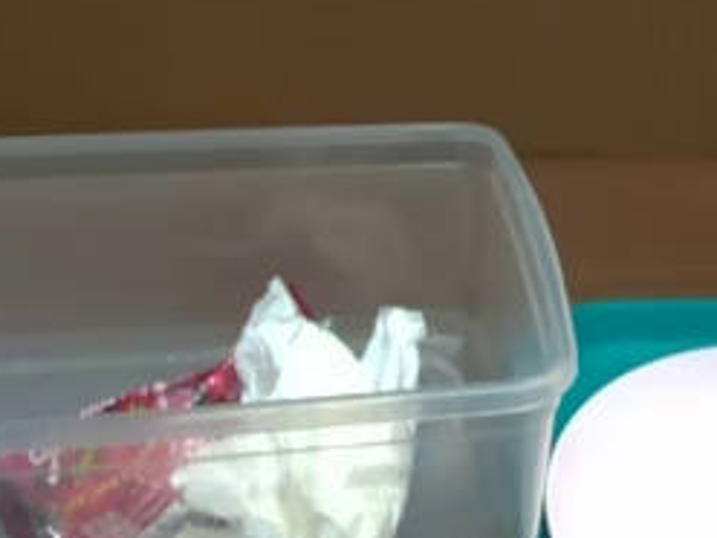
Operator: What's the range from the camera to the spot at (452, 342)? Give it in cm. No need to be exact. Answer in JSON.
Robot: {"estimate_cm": 39}
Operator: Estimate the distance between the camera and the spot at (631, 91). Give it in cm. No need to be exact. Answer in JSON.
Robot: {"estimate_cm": 58}
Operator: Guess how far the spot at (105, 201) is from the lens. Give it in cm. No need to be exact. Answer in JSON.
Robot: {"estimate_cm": 39}
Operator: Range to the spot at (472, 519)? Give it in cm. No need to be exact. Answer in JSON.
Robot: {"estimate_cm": 26}
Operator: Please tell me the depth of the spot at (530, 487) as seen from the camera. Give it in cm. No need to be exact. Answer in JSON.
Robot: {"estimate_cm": 25}
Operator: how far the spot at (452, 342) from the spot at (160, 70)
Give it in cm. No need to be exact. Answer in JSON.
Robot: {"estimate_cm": 29}
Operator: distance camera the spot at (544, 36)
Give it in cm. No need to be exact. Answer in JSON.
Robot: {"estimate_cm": 57}
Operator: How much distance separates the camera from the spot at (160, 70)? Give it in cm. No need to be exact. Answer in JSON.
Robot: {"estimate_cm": 59}
